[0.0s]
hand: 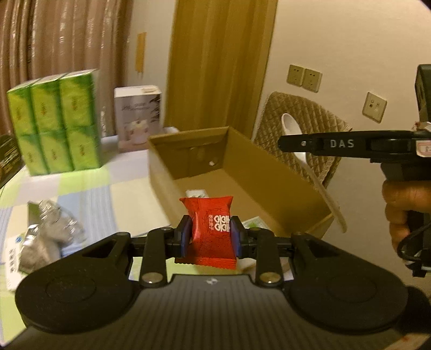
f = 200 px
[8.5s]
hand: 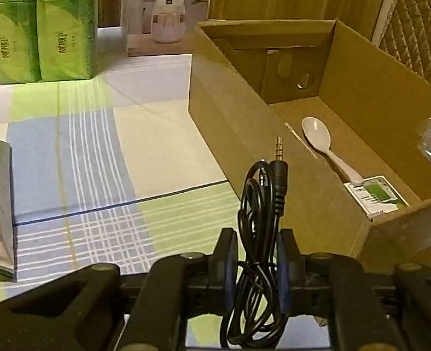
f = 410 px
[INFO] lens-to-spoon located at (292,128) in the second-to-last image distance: 9.1 inches.
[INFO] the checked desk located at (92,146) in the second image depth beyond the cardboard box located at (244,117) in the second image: 3.9 inches.
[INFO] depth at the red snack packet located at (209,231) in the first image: 5.5 inches.
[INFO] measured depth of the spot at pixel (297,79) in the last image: 22.3 inches.
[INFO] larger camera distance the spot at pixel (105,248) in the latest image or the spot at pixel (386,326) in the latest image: The spot at pixel (105,248) in the latest image.
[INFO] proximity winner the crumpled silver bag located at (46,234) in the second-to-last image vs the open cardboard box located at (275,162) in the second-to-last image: The crumpled silver bag.
